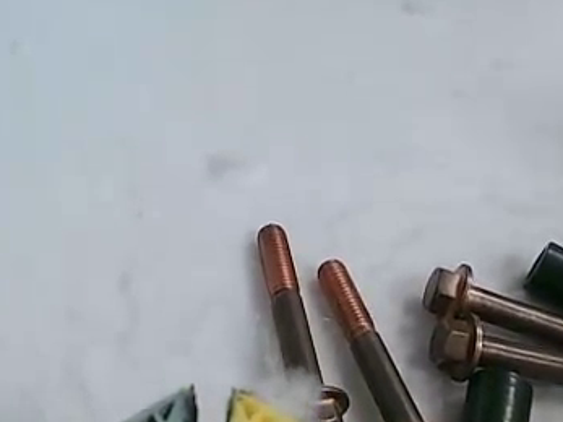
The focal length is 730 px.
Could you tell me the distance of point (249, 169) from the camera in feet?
0.983

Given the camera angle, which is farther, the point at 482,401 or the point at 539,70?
the point at 539,70

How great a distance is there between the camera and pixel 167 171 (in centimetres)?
29.5

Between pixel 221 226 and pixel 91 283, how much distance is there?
5.4cm

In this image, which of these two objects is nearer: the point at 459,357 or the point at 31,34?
the point at 459,357

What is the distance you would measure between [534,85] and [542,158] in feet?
0.159

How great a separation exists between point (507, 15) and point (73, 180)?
0.237 metres

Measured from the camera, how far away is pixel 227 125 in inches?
12.43

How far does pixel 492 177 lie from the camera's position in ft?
1.012

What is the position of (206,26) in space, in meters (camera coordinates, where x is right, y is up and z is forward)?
(-0.036, 0.089, 0.360)

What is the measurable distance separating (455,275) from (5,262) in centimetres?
15.8

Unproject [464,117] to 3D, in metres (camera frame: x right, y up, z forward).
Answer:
(0.081, 0.041, 0.332)

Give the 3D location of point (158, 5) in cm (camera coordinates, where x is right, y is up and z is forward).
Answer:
(-6.1, 10.2, 36.8)

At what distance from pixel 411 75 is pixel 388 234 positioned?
99 millimetres

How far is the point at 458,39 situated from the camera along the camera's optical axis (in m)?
0.370

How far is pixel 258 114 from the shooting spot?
12.68 inches

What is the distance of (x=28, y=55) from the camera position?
0.335 m

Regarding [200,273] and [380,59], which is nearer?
[200,273]

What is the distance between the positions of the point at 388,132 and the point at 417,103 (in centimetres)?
2.5

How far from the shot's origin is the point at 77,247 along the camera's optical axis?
0.265 metres

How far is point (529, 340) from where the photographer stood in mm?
253
